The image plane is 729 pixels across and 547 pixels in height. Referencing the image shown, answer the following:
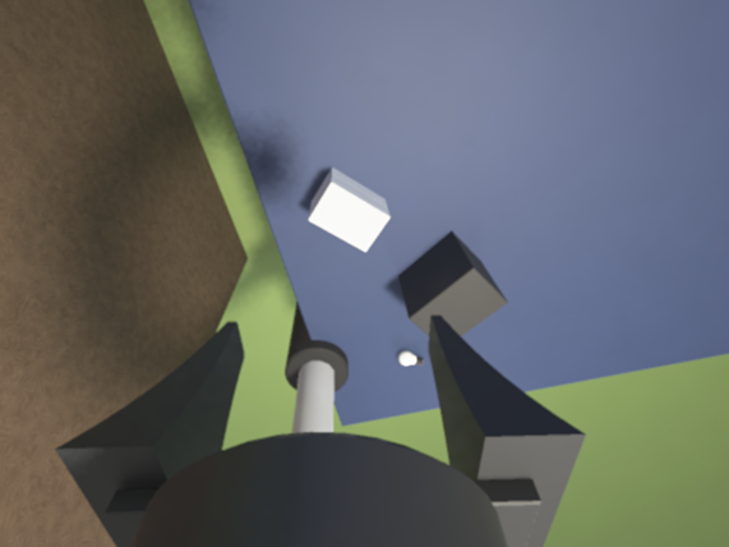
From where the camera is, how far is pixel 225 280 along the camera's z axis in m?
1.12

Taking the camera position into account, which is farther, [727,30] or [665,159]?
[665,159]

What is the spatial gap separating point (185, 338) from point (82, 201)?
34.1cm

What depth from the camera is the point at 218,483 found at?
68 mm

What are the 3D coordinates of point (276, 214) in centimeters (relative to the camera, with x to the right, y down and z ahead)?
(-10.4, -7.0, 47.8)

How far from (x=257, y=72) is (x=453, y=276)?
0.29 m

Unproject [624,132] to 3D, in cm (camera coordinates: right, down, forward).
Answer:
(28.4, -15.5, 45.4)

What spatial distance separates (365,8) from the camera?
0.38m

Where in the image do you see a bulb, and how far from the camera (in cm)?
(410,358), 57.5 cm

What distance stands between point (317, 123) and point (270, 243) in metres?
0.93

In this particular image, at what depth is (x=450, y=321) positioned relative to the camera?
449 mm

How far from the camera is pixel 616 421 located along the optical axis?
182.3 cm

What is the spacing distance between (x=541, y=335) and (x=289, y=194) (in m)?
0.40

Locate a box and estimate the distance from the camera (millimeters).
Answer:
(450,286), 428 millimeters

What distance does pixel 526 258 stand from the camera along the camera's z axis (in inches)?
20.70

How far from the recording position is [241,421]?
1713mm

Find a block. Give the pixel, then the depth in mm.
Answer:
(349, 210), 419 mm

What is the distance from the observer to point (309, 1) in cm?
37.7
